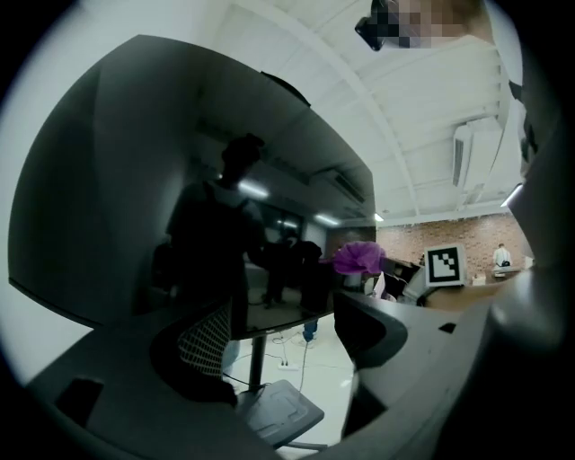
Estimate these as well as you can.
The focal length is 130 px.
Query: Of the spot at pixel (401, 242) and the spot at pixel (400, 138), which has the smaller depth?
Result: The spot at pixel (400, 138), it seems.
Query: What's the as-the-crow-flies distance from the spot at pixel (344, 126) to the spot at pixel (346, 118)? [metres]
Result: They're about 0.14 m apart.
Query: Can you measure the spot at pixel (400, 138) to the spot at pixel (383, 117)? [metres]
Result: I'd say 0.49 m.
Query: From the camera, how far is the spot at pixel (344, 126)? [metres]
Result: About 1.54 m.
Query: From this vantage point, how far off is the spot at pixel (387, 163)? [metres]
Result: Roughly 1.98 m from the viewpoint.
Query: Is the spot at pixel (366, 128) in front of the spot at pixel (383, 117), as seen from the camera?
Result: No
